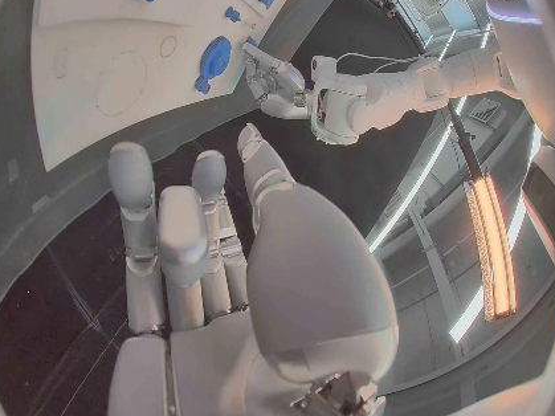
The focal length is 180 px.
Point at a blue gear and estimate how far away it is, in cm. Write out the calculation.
Location: (216, 54)
Edges: (205, 78), (226, 37)
Apparent size = √((226 - 205)² + (78 - 37)²) = 46 px
Real size ≈ 6.2 cm
Distance = focal length · real size / apparent size = 180 · 6.2 / 46 = 24.3 cm
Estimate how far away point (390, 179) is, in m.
1.067
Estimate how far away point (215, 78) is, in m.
0.303
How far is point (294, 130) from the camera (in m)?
1.090
